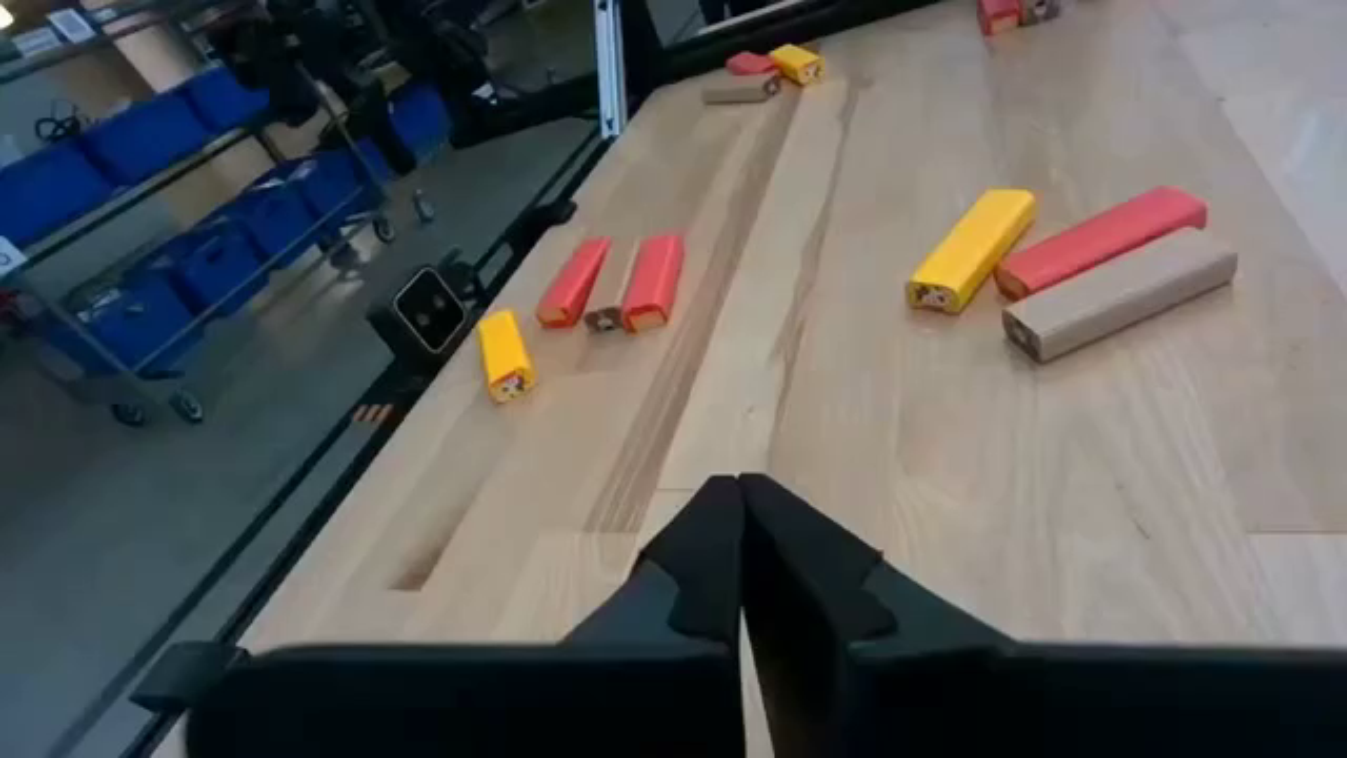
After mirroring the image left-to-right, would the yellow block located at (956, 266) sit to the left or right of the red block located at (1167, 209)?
Right
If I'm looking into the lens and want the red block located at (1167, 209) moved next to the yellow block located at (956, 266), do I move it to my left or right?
Right
